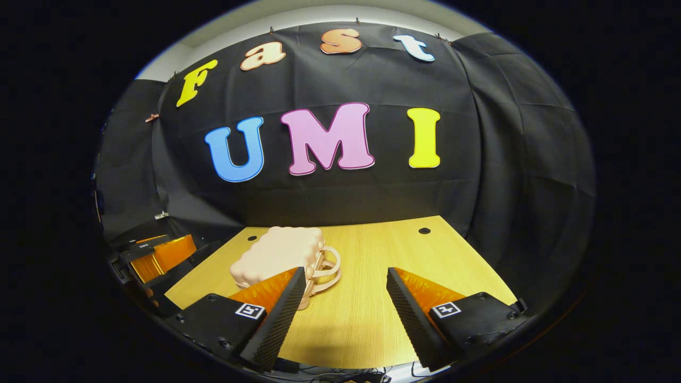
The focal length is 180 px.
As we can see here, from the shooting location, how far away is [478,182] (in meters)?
0.71

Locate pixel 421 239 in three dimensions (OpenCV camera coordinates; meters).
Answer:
(0.335, 0.206, 0.640)

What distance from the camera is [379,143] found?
65.7cm

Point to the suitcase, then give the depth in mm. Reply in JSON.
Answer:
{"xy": [273, 253], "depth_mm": 419}

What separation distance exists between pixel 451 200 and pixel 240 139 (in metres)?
1.06

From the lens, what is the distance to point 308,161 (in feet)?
2.20

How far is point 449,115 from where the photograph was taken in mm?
602

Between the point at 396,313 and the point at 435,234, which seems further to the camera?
the point at 435,234

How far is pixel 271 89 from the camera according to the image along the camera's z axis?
533 mm

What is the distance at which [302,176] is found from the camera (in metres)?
0.70

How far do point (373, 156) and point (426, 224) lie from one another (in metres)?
0.45

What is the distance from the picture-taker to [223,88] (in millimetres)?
485

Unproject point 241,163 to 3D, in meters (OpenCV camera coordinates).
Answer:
(-0.439, -0.165, 0.643)

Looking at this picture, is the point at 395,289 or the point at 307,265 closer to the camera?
the point at 395,289

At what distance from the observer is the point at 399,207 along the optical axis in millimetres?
779

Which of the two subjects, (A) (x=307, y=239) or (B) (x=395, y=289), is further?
(A) (x=307, y=239)

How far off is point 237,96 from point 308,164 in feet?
1.66

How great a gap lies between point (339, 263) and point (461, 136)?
0.84m
